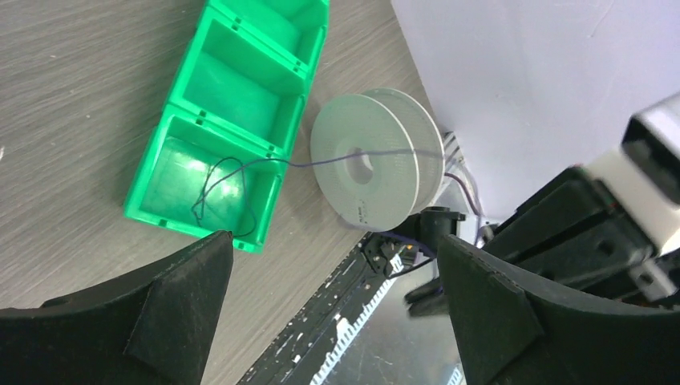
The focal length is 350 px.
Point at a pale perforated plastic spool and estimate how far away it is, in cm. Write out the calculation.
Position in the image: (411, 114)
Edge pixels: (391, 89), (435, 196)
Size in the image = √((435 − 391)² + (196 − 89)²) = 116 px
Physical size ≈ 16.3 cm
Distance from the camera = focal length × physical size ÷ size in the image = 350 × 16.3 ÷ 116 = 49.2 cm
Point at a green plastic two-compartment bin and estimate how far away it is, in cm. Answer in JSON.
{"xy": [239, 91], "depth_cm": 47.8}
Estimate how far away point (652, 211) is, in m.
0.175
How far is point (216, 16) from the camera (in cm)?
38.0
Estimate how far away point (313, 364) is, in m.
0.558
